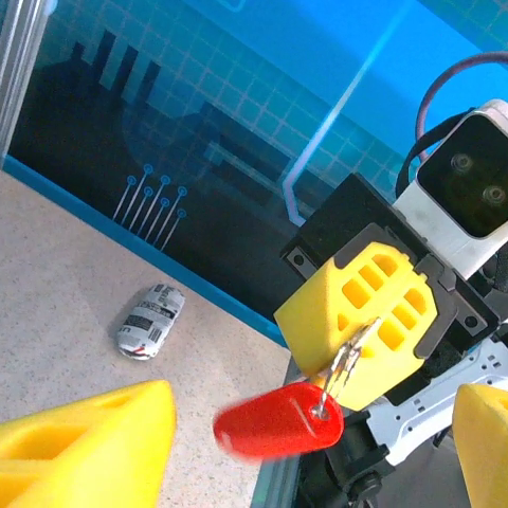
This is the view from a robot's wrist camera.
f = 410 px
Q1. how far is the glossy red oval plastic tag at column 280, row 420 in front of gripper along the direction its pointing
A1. Around 1.4 cm to go.

